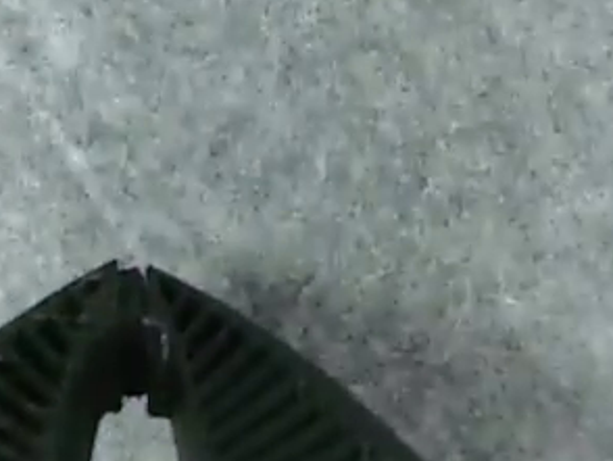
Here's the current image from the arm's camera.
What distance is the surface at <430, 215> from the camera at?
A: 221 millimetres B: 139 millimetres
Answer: B
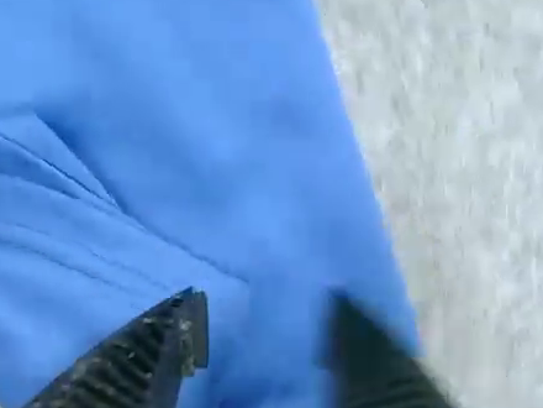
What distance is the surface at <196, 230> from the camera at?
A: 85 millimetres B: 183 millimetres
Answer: B
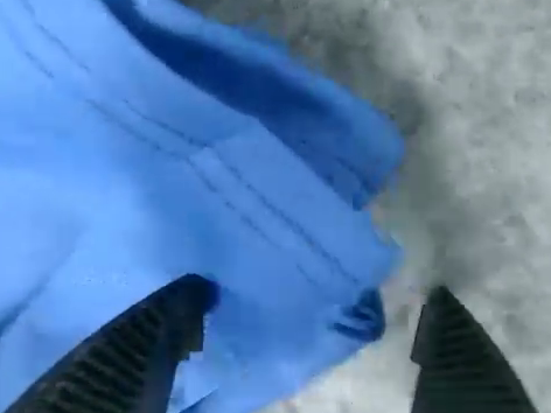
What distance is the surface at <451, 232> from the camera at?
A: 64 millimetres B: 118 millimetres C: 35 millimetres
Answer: B
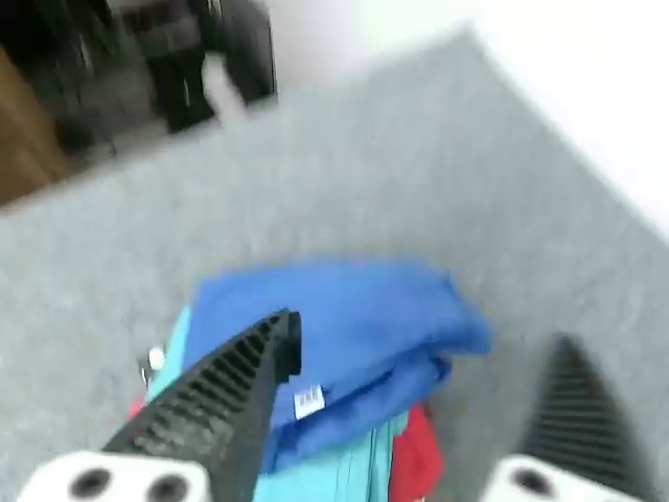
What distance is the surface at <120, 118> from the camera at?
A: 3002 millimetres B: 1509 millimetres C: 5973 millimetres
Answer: B
